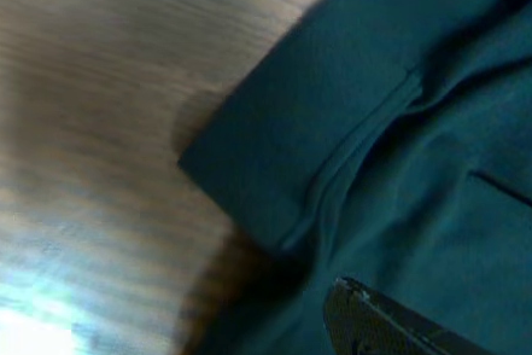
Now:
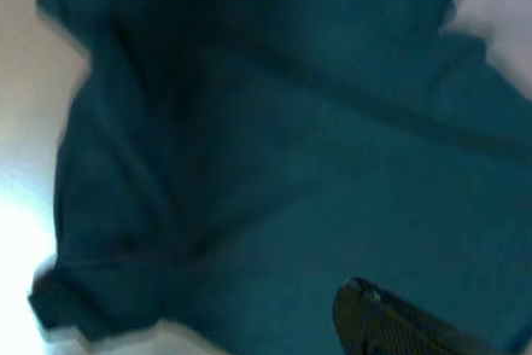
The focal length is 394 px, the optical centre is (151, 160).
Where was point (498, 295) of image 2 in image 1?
out of view
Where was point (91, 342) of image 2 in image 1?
out of view
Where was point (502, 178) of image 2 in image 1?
out of view
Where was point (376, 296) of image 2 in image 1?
on the gripper
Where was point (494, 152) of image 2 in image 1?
out of view
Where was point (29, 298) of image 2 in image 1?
out of view
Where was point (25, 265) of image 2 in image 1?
out of view
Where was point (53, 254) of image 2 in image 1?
out of view
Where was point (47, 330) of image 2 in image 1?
out of view
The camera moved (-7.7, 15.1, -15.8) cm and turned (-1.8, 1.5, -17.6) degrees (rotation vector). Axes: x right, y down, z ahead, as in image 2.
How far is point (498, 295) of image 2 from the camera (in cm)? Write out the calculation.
Match in image 1: out of view, so can't triangulate
Depth ≈ 41.9 cm
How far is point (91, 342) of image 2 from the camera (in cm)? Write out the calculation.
Match in image 1: out of view, so can't triangulate
Depth ≈ 34.9 cm
